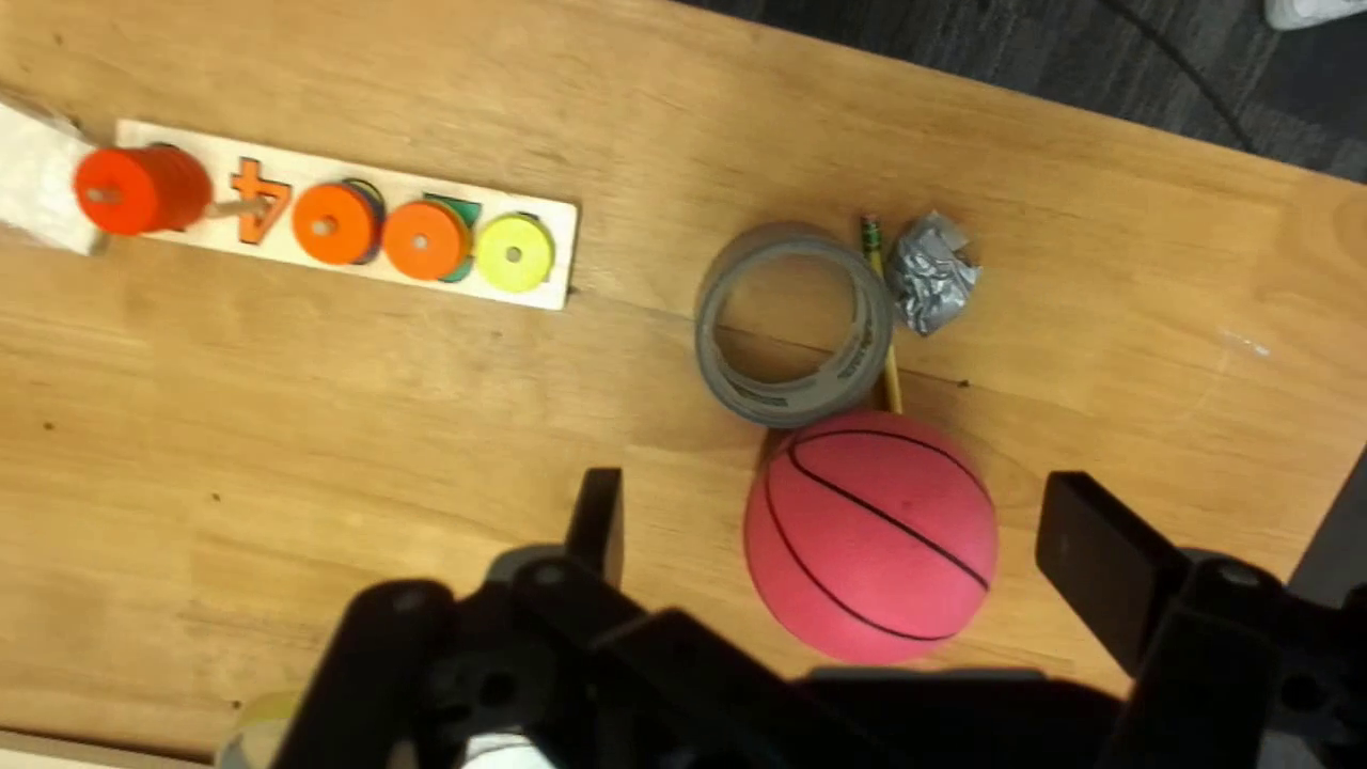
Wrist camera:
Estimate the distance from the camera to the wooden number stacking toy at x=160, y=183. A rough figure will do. 35 centimeters
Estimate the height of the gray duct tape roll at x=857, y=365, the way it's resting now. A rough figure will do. 4 centimeters
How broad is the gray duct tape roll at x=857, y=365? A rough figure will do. 9 centimeters
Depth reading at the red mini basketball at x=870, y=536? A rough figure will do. 32 centimeters
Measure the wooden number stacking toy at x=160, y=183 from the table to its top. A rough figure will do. 5 centimeters
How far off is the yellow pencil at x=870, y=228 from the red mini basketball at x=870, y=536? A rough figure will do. 15 centimeters
